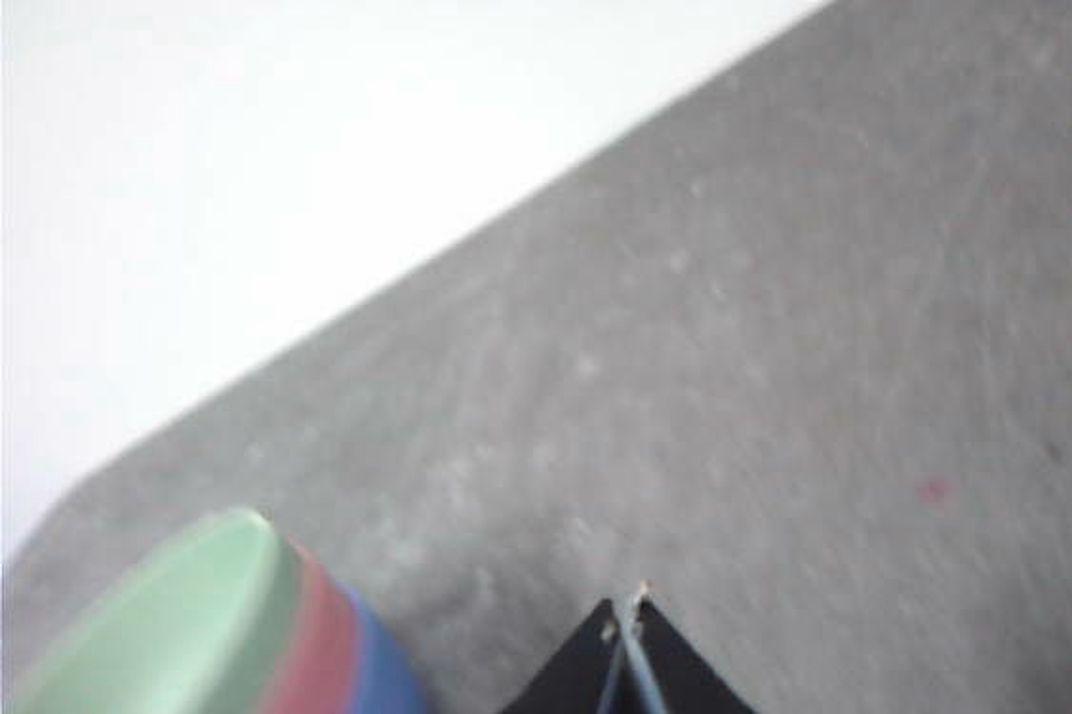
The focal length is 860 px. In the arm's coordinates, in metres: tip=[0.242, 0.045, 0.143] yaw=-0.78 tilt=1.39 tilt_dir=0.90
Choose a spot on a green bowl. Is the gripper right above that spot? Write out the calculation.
Green bowl: at (124, 688)
Going straight down, the gripper lands: below the picture
Error right in the picture ≈ -0.258 m
Error up in the picture ≈ 0.137 m
Picture right, in the arm's axes = (cos(yaw), sin(yaw)) = (cos(-0.78), sin(-0.78)) = (0.711, -0.703)
Picture up, in the arm's axes = (-sin(yaw), cos(yaw)) = (0.703, 0.711)
Move = error right × picture right + error up × picture up = -0.258 × (0.711, -0.703) + 0.137 × (0.703, 0.711) = (-0.087, 0.279) m
Goal = tip + move = (0.242, 0.045) + (-0.087, 0.279) = (0.155, 0.324) m
Distance to move = √((-0.087)² + 0.279²) = 0.292 m
Lined up (within 0.02 m)? 0.292 ≥ 0.02, so no
